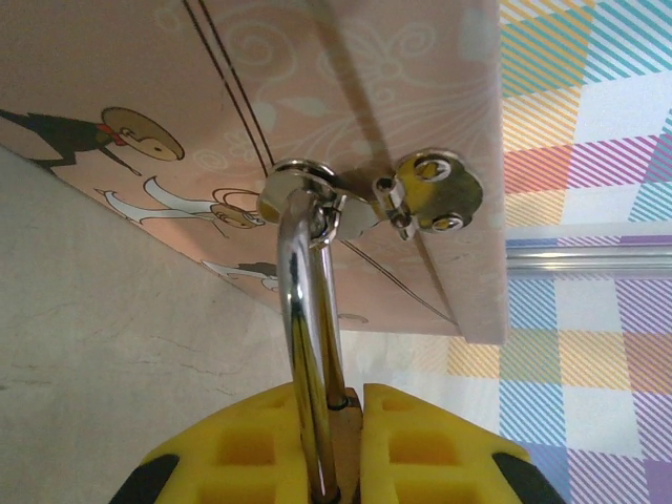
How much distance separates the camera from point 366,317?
0.153 meters

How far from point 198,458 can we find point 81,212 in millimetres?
59

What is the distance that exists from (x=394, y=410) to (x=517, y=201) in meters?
0.595

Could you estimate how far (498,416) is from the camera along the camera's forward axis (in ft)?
2.057

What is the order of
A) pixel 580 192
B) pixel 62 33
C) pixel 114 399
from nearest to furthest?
pixel 62 33
pixel 114 399
pixel 580 192

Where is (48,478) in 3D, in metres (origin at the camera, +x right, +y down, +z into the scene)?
(-0.056, 0.045, 0.082)

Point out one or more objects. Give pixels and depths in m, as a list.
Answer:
- hasp (420, 194): 0.066 m
- brass padlock (352, 414): 0.073 m

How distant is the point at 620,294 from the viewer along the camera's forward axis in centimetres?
65.7

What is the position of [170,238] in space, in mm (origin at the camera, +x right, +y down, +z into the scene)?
(-41, -4, 106)

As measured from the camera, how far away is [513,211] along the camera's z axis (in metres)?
0.622

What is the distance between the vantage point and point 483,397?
2.126ft

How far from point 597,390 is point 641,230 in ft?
0.806

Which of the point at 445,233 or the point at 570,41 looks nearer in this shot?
the point at 445,233

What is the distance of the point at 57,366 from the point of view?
84mm

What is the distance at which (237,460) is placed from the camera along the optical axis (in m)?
0.071

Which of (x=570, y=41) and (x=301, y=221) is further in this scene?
(x=570, y=41)

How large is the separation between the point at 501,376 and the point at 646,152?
37.4 cm

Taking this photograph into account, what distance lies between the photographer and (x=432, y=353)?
50.2 centimetres
